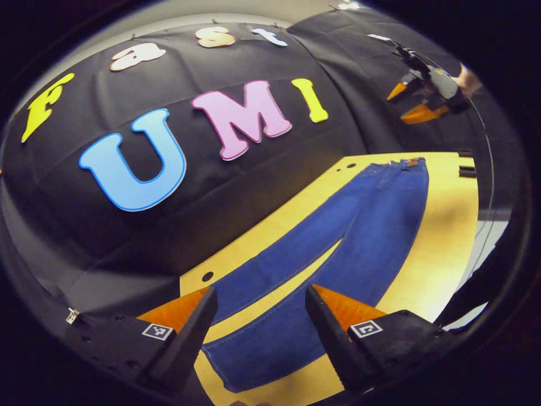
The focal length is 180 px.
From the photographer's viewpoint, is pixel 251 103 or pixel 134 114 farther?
pixel 251 103

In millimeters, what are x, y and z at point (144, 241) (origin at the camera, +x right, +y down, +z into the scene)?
(-405, 141, 467)

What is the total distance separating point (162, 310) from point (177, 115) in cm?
56.9

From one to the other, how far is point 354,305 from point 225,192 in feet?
1.807

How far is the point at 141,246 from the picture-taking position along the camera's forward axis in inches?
18.26

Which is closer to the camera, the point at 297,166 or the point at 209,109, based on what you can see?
the point at 209,109

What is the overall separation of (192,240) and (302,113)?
2.411ft

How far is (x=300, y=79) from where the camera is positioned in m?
0.670

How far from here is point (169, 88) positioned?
0.399 m

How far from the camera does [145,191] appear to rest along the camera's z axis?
42.9 cm

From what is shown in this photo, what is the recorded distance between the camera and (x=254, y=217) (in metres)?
0.667

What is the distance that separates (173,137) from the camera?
0.447 metres

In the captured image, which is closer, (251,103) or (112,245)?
(112,245)

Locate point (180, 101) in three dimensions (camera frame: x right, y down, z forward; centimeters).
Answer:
(-27.6, -36.9, 43.1)

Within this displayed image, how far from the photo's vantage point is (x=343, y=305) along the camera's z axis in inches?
3.58

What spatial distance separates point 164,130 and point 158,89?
18.1 centimetres

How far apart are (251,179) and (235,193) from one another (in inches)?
3.19

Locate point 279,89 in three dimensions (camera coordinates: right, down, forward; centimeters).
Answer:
(4.5, -54.3, 61.9)

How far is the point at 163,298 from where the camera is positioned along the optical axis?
20.26 inches

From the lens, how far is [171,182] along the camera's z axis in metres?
0.467

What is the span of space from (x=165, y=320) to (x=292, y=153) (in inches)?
28.39
